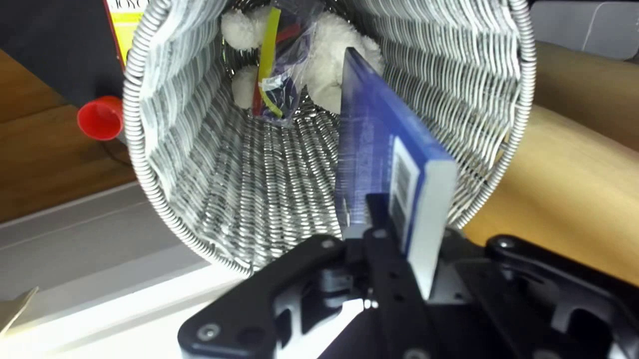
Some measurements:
**Relative to the camera, is the point at (x=48, y=109) farther off than the point at (x=456, y=345)? Answer in JSON.**
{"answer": true}

**What's the depth to the basket at (x=134, y=99) (inches)? Answer in JSON.**
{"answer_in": 8.0}

